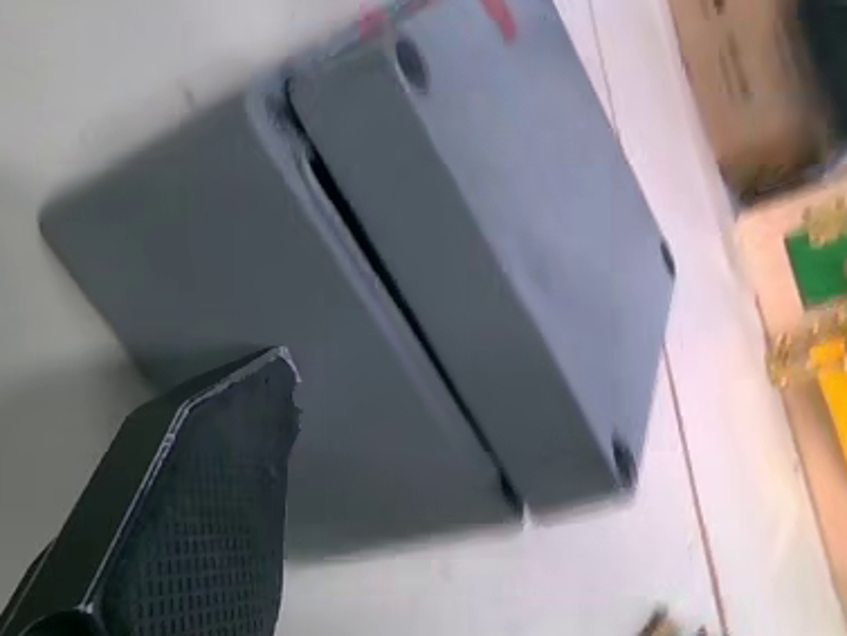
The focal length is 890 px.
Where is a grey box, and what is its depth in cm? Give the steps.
Pixel: (414, 210)
Edges: (274, 75), (520, 509)
Apparent size = sqrt((520 - 274)**2 + (509 - 75)**2) = 499 px
Actual size ~ 6.0 cm
Depth = focal length * actual size / apparent size = 890 * 6.0 / 499 = 10.7 cm
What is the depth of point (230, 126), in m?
0.09
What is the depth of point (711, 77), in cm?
54.5
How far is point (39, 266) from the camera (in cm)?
10.5
